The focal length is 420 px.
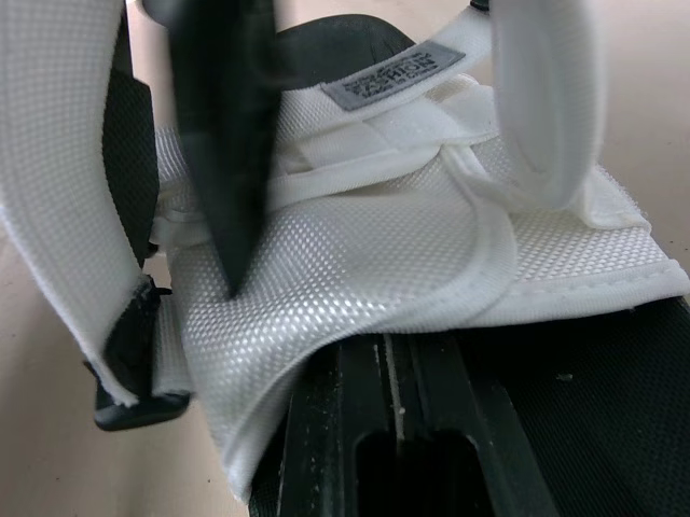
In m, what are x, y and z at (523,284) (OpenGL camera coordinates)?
(0.029, -0.004, -0.068)

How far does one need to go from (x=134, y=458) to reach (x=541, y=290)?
0.105 metres

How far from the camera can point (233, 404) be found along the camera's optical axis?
64mm

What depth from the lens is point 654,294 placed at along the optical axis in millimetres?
75

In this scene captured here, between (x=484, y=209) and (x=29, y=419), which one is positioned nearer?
(x=484, y=209)

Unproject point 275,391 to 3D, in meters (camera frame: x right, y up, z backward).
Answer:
(-0.010, -0.020, -0.063)

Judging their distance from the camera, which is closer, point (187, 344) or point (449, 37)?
point (187, 344)

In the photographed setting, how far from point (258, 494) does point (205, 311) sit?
31 mm

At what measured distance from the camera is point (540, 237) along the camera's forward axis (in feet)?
0.247

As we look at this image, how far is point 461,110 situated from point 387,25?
10.8cm

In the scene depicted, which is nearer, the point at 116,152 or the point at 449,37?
the point at 116,152

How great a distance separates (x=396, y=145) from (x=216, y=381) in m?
0.066

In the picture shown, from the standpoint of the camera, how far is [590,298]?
70mm

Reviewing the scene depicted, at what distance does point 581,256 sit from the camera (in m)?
0.073

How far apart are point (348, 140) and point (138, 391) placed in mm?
69

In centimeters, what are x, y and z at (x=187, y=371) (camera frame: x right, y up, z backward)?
(-2.6, -1.9, -7.1)

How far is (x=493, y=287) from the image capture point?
6.4 centimetres

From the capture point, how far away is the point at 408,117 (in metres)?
0.107

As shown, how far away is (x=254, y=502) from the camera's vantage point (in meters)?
0.069

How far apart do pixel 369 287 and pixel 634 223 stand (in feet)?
0.176

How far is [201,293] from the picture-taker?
0.073 m
